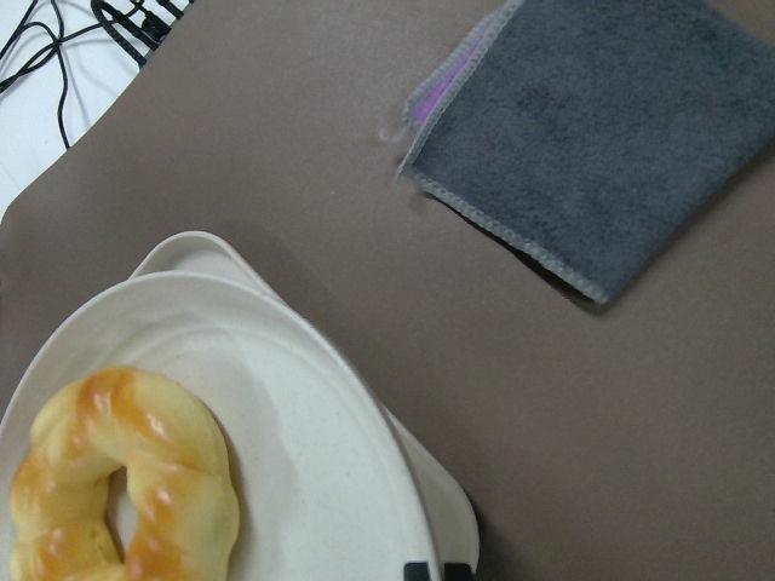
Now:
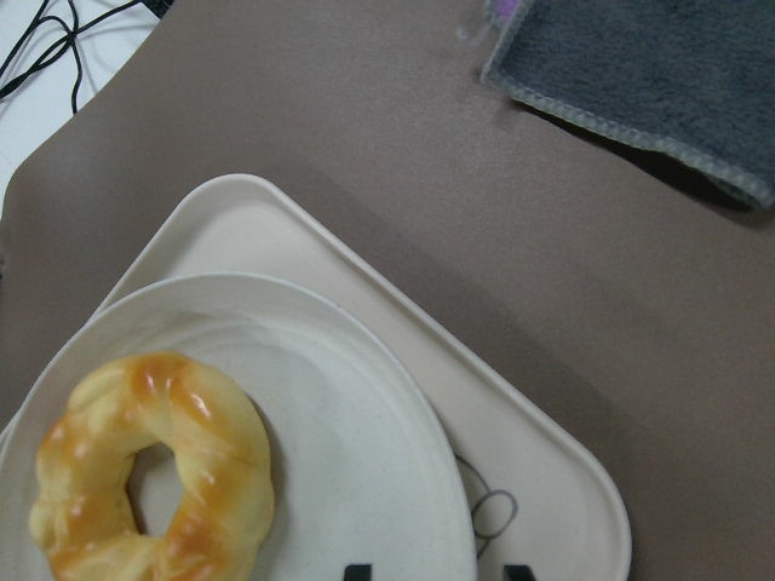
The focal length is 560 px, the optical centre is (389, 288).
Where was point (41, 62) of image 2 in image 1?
[29, 66]
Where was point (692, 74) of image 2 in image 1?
[558, 190]
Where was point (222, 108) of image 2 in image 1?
[189, 166]
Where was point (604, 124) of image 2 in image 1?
[490, 222]
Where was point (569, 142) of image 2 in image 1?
[466, 231]
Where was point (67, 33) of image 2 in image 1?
[52, 40]
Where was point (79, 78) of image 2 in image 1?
[65, 86]
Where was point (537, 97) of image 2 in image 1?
[442, 191]
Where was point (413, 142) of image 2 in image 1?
[345, 216]
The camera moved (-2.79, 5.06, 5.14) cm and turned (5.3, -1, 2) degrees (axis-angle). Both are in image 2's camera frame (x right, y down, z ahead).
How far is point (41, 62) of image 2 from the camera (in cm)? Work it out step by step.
Match in image 1: (29, 66)
Lens distortion: small
Corrected for the turn = (29, 66) rotated by (-5.3, 1, -2) degrees = (47, 138)
Parallax in y = 138 - 62 = 76 px
Pixels from centre = 138 - 288 = -150 px
Depth = (focal length · move down - pixels from centre · move ahead) / parallax = (560 · 5.06 - (-150) · 5.14) / 76 = (2833.6 - (-771)) / 76 = 3604.6 / 76 = 47.4 cm
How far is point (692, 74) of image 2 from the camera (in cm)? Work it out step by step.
Match in image 1: (558, 190)
Lens distortion: small
Corrected for the turn = (558, 190) rotated by (-5.3, 1, -2) degrees = (564, 236)
Parallax in y = 236 - 74 = 162 px
Pixels from centre = 236 - 288 = -52 px
Depth = (focal length · move down - pixels from centre · move ahead) / parallax = (560 · 5.06 - (-52) · 5.14) / 162 = (2833.6 - (-267.28)) / 162 = 3100.88 / 162 = 19.1 cm
